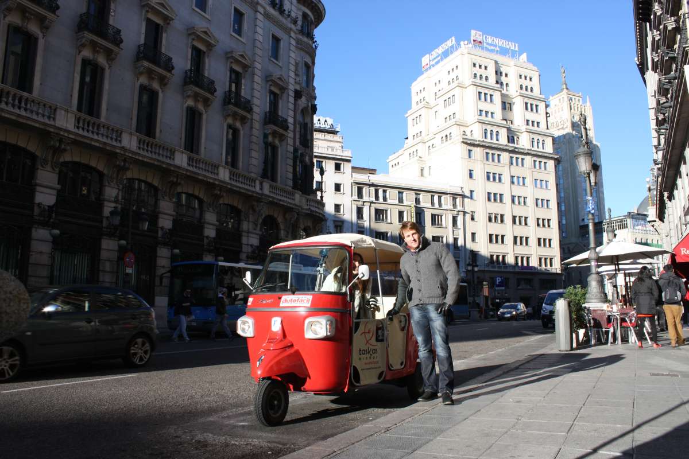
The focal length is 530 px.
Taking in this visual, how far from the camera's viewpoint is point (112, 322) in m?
10.1

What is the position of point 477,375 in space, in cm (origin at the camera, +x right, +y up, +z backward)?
(226, -248, -897)

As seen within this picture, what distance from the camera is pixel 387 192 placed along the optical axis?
229 feet

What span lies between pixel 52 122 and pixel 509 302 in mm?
65840

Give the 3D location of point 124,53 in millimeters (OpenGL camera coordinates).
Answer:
(-10416, 8325, -24953)

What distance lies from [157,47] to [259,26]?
8954mm

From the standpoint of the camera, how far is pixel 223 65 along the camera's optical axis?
101 ft

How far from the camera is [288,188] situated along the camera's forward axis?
34562 millimetres

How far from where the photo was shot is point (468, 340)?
18312 millimetres

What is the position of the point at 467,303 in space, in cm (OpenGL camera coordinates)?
(1075, -649, -4606)

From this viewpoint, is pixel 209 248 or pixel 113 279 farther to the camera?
pixel 209 248

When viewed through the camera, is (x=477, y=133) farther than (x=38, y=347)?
Yes

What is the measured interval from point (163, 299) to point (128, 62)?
37.5ft

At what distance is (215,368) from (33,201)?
13930 millimetres

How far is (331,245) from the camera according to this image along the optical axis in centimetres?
629

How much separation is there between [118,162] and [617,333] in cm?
2044

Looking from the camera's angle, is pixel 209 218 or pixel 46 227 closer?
pixel 46 227

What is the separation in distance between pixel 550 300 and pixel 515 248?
5152 cm

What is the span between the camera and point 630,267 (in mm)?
20938

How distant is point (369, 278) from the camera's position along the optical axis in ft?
21.8

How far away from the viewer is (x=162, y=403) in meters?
6.91

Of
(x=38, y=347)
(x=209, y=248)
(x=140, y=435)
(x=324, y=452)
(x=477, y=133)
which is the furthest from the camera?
(x=477, y=133)

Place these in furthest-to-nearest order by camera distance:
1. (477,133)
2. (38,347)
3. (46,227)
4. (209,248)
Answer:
1. (477,133)
2. (209,248)
3. (46,227)
4. (38,347)
